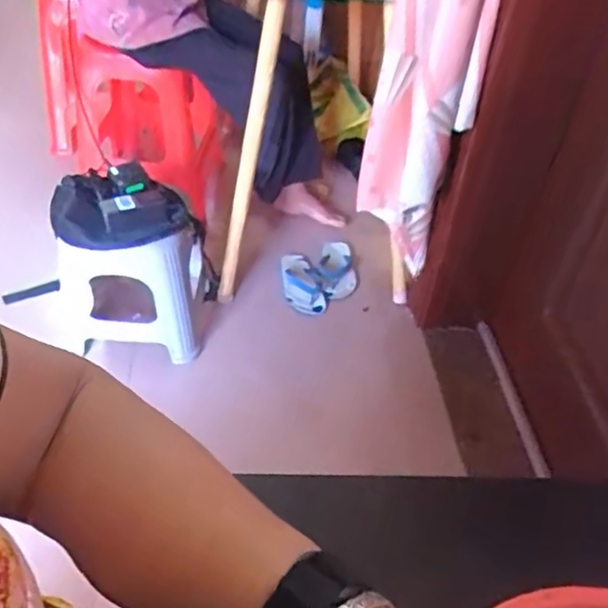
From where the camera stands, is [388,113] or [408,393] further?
[408,393]

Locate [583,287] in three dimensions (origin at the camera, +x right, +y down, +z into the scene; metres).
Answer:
(0.627, -0.035, 1.443)

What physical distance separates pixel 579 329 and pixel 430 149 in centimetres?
55.9

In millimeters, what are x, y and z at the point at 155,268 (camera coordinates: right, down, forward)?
(-309, -73, 1305)

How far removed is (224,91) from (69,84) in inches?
23.94

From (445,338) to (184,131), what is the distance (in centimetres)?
103.8

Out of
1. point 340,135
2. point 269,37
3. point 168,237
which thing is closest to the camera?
point 168,237

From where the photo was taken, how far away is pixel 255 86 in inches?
62.01

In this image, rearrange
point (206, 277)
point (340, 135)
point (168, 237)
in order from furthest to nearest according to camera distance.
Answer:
point (340, 135) > point (206, 277) > point (168, 237)

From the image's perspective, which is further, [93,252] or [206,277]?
[206,277]

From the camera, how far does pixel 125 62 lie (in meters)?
1.558

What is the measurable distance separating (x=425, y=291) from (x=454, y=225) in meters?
0.214

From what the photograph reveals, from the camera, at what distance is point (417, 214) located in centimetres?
141.3

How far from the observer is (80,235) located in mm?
1291

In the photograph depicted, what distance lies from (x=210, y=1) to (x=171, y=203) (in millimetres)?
610

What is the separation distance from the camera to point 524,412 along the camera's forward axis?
5.394 feet

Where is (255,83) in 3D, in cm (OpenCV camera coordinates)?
(-11.8, -53.1, 156.4)

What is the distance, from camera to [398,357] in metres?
1.696

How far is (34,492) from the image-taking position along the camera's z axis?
0.328 metres

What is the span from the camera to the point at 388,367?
172.1 cm

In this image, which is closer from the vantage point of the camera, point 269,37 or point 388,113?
point 388,113

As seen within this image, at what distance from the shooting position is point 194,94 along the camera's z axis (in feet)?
6.257

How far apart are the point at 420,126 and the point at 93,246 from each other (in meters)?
0.699
